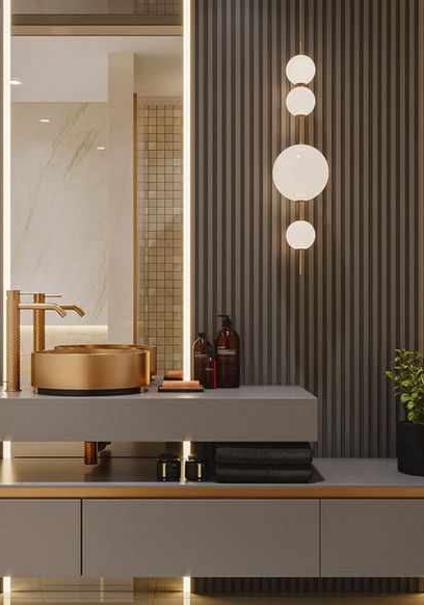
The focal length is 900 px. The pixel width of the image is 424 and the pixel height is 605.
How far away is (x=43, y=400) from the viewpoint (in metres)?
2.92

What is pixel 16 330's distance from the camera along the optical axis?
318 centimetres

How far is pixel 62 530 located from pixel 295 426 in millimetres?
820

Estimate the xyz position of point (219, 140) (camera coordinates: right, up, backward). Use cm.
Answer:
(3, 61, -335)

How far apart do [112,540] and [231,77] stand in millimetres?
1703

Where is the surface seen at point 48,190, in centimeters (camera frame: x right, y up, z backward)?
(-61, 42, -332)

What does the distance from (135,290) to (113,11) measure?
1.05 m

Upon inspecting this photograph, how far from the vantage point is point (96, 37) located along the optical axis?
329 cm

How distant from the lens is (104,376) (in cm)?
299

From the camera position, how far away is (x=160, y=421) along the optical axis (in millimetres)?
2916

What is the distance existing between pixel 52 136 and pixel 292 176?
915 mm

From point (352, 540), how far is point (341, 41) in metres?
1.79

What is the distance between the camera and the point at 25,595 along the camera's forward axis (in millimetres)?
3332

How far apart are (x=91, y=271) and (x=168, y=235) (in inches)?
12.5

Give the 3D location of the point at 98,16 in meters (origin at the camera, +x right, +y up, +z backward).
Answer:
(-0.43, 1.08, -3.31)

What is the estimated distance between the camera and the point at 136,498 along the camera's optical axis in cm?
293

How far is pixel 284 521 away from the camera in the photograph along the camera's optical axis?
115 inches

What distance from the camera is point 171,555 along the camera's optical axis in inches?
115
